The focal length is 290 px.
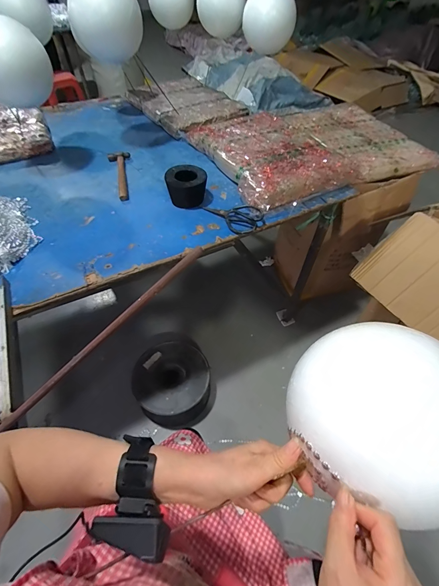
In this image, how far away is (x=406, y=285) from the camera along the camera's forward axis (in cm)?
81.0

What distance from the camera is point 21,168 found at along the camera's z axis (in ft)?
3.476

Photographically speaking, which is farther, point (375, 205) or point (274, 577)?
point (375, 205)

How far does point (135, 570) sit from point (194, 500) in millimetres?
148

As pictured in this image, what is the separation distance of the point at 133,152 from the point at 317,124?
2.577 feet

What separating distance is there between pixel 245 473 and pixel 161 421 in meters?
0.958

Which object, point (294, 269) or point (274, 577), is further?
point (294, 269)

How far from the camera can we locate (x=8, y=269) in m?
0.701

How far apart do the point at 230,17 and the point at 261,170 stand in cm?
94.9

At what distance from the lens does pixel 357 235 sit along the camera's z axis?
1196 mm

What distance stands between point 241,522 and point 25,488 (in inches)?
18.29

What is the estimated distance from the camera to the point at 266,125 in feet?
3.676

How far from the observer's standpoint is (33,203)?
0.901 m

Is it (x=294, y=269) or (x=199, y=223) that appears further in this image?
(x=294, y=269)

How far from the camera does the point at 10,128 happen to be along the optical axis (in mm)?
1135

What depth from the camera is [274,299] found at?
64.48 inches

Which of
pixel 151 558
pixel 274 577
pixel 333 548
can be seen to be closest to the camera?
pixel 333 548

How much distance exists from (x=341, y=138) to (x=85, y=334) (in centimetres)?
148.8

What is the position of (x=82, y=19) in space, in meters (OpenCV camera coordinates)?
(-0.403, -0.803, 0.851)

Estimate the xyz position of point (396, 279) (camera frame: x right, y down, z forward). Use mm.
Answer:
(505, -38, 825)

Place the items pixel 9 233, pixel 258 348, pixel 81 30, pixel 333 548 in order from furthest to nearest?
pixel 258 348, pixel 81 30, pixel 9 233, pixel 333 548

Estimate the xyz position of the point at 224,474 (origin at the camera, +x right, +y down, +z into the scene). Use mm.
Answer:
(5, 168, 268)

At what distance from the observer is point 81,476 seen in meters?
0.280
